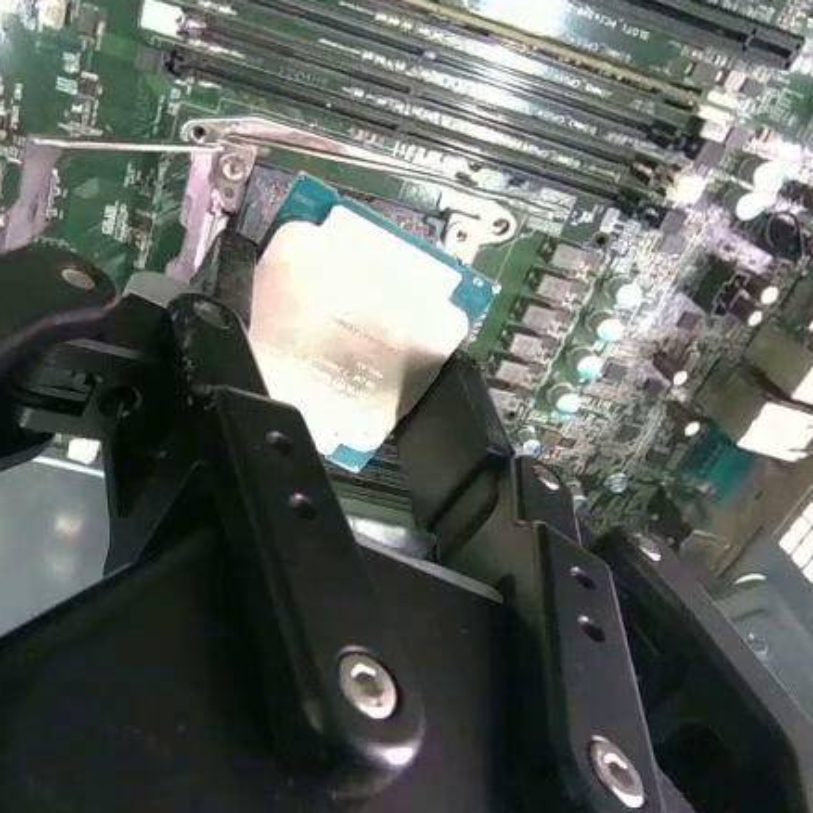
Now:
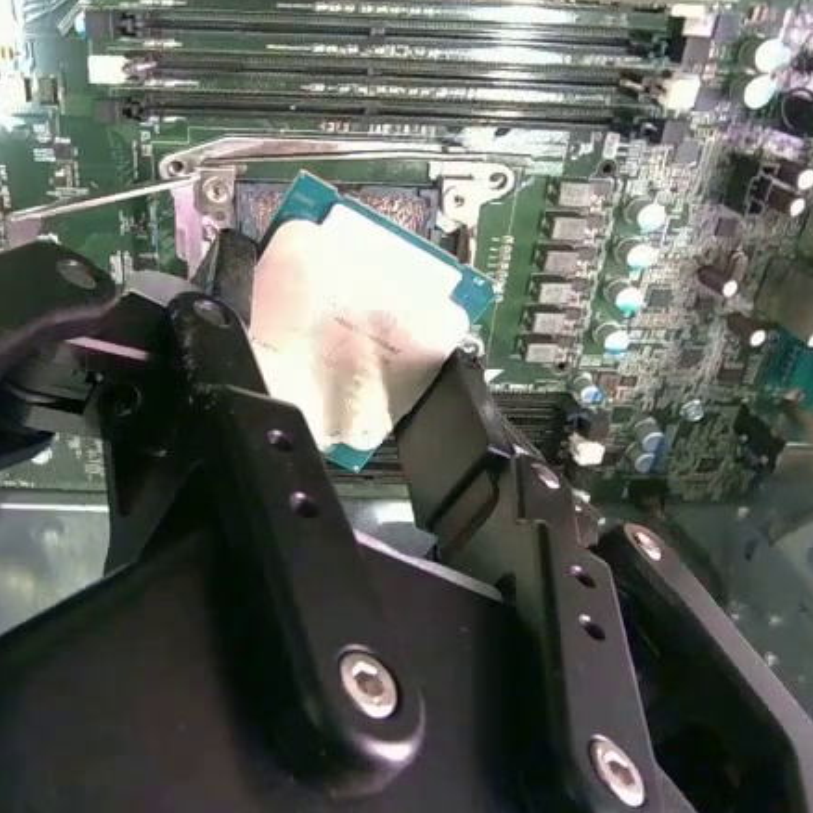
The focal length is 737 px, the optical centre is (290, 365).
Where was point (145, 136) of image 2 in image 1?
[175, 94]
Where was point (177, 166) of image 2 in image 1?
[198, 132]
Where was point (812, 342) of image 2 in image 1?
[740, 443]
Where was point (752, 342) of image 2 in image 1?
[686, 431]
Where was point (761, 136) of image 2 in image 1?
[739, 246]
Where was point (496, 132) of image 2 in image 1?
[511, 181]
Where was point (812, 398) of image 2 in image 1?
[721, 494]
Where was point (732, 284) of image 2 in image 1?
[682, 375]
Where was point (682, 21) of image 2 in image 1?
[702, 123]
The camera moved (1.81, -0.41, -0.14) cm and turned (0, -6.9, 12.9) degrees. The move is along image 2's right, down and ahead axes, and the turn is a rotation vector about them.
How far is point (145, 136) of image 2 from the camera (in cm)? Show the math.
Match in image 1: (175, 94)
Lens distortion: small
Without the rotation = (175, 94) rotated by (0, 6.9, -12.9) degrees = (208, 120)
Parallax in x = 208 − 145 = 63 px
Pixels from centre = 208 − 290 = -82 px
Depth = (focal length × move right − pixels from centre × move ahead) / parallax = (737 × 1.81 − (-82) × (-0.14)) / 63 = (1333.97 − 11.48) / 63 = 1322.49 / 63 = 21.0 cm
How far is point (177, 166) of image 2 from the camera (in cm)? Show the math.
Match in image 1: (198, 132)
Lens distortion: small
Without the rotation = (198, 132) rotated by (0, 6.9, -12.9) degrees = (238, 151)
Parallax in x = 238 − 177 = 61 px
Pixels from centre = 238 − 290 = -52 px
Depth = (focal length × move right − pixels from centre × move ahead) / parallax = (737 × 1.81 − (-52) × (-0.14)) / 61 = (1333.97 − 7.28) / 61 = 1326.69 / 61 = 21.7 cm
